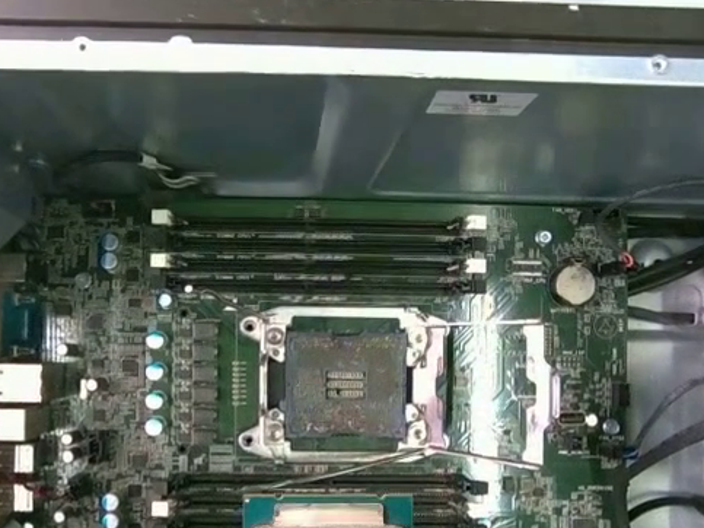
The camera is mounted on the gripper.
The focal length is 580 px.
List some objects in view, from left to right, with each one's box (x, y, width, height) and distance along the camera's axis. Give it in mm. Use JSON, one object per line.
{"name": "black cable", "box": [52, 150, 88, 34], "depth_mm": 236}
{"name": "black memory slot", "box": [166, 274, 319, 24], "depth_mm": 285}
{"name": "black memory slot", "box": [166, 233, 305, 24], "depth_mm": 274}
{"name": "black memory slot", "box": [168, 471, 319, 23], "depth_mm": 283}
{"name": "black memory slot", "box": [171, 258, 293, 22], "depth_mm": 278}
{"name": "black memory slot", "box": [171, 486, 294, 22], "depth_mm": 278}
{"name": "black memory slot", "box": [172, 216, 300, 20], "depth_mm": 280}
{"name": "metal CPU socket", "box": [284, 331, 123, 109], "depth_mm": 283}

